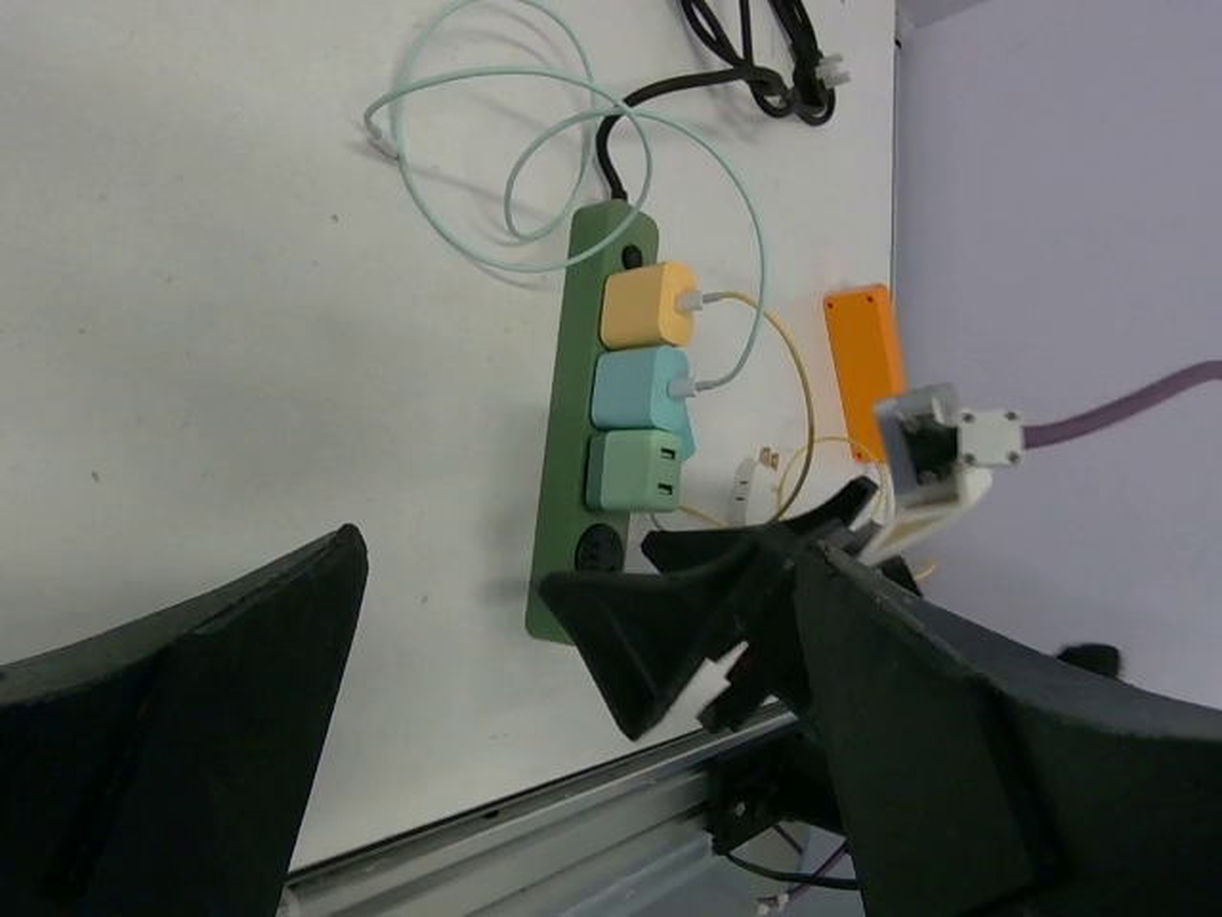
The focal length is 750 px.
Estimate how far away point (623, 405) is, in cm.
38.4
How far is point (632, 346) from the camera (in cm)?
39.3
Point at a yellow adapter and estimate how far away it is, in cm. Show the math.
Position in the image: (652, 300)
Edges: (646, 265), (651, 343)
Size in the image = sqrt((651 - 646)**2 + (343 - 265)**2) = 78 px
Real size ~ 4.2 cm
Depth = focal length * real size / size in the image = 750 * 4.2 / 78 = 40.4 cm
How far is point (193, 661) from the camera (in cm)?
8.9
